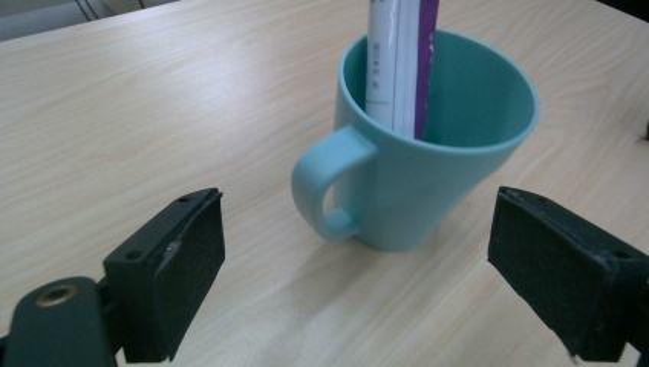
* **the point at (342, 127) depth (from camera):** 143 mm
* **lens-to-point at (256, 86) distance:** 288 mm
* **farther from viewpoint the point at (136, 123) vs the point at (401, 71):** The point at (136, 123)
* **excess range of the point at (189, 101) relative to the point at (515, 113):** 118 mm
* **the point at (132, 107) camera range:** 261 mm
